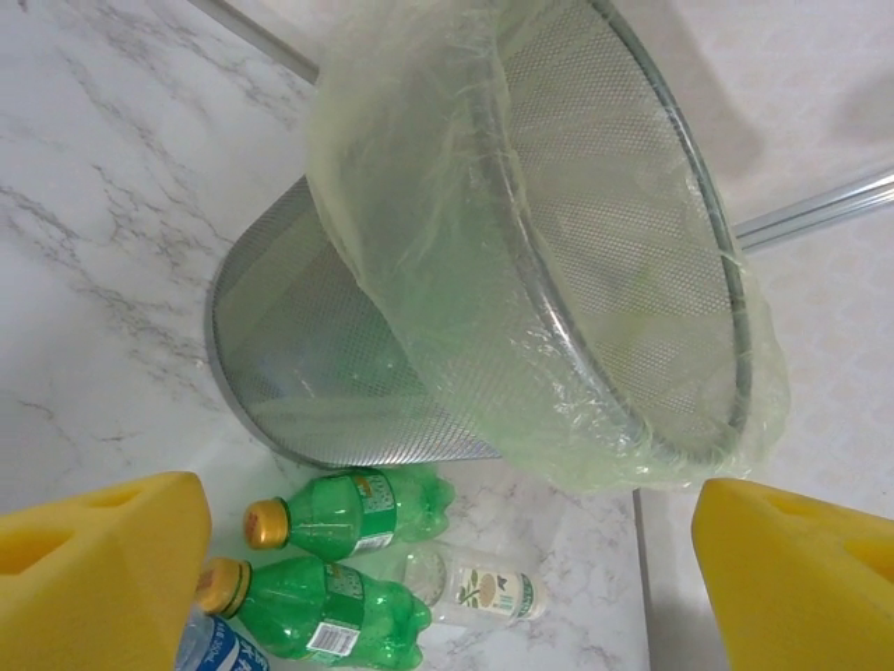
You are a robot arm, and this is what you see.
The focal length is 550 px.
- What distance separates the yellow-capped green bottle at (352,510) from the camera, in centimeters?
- Roughly 36 centimeters.
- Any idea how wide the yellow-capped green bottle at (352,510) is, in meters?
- Roughly 0.05 meters.
